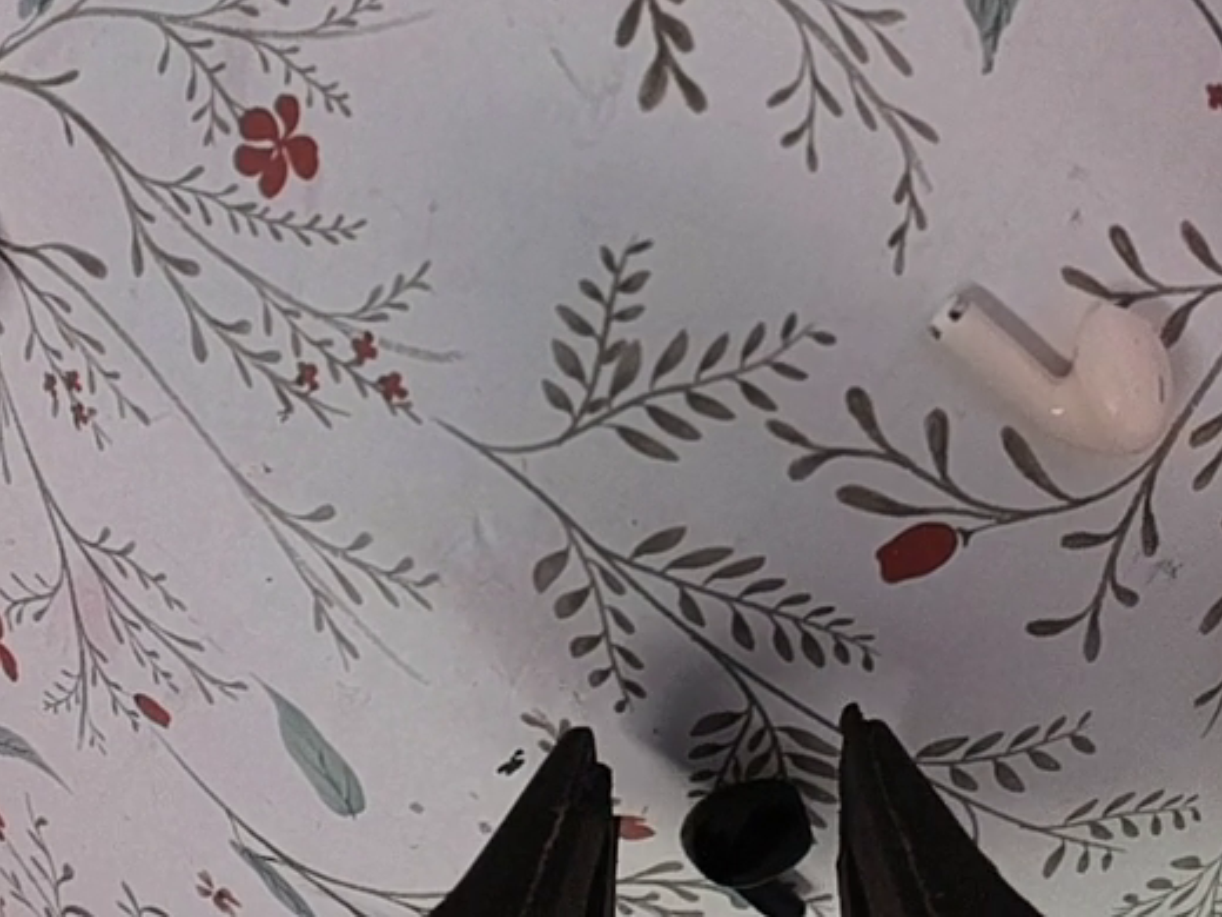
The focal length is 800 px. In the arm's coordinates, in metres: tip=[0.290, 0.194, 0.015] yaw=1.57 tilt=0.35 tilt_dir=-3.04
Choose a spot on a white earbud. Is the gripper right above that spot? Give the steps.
White earbud: at (1110, 405)
Going straight down, the gripper lands at: (725, 720)
Error right in the picture ≈ 0.045 m
Error up in the picture ≈ 0.045 m
Picture right, in the arm's axes = (cos(yaw), sin(yaw)) = (cos(1.57), sin(1.57)) = (0.001, 1.000)
Picture up, in the arm's axes = (-sin(yaw), cos(yaw)) = (-1.000, 0.001)
Move = error right * picture right + error up * picture up = 0.045 * (0.001, 1.000) + 0.045 * (-1.000, 0.001) = (-0.045, 0.045) m
Target = tip + move = (0.290, 0.194) + (-0.045, 0.045) = (0.245, 0.239) m
Distance to move = sqrt((-0.045)^2 + 0.045^2) = 0.064 m
Lined up (within 0.02 m)? 0.064 >= 0.02, so no
